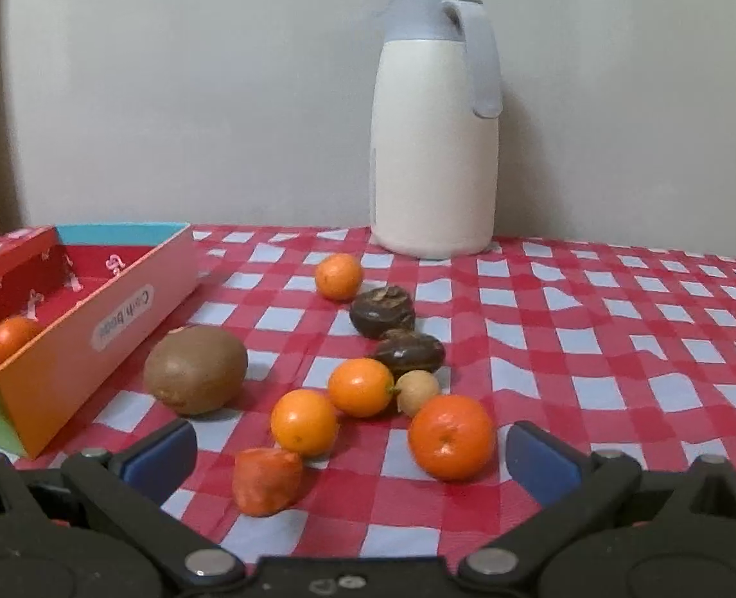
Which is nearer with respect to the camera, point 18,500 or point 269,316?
point 18,500

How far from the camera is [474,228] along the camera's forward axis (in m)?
0.452

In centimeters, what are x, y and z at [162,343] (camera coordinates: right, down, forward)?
(-11.2, 2.4, 24.4)

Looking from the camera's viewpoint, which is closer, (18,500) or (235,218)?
(18,500)

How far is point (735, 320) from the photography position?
0.343 m

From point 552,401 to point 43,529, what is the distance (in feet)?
0.840

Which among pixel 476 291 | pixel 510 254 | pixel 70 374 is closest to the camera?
pixel 70 374

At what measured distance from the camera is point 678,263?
0.469 m

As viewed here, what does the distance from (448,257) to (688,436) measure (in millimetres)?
284

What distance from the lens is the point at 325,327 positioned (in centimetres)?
33.9

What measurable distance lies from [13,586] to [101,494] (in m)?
0.029

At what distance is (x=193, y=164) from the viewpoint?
1.954 ft

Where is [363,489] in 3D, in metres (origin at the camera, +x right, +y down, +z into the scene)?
(-0.002, 0.085, 0.203)

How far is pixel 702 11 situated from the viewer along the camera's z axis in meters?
0.408

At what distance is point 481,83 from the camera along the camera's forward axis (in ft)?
1.141

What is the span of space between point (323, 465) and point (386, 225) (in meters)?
0.292

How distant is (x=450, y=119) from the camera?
0.400 metres

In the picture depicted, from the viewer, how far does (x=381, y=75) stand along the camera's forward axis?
0.419 metres

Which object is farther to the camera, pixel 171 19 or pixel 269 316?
pixel 171 19

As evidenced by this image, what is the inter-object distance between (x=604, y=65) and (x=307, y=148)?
37.9 cm

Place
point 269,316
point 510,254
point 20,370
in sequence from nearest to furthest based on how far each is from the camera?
1. point 20,370
2. point 269,316
3. point 510,254

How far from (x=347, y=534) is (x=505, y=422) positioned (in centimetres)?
10.1

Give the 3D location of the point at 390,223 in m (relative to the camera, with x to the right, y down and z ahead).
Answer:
(0.021, -0.072, 0.458)
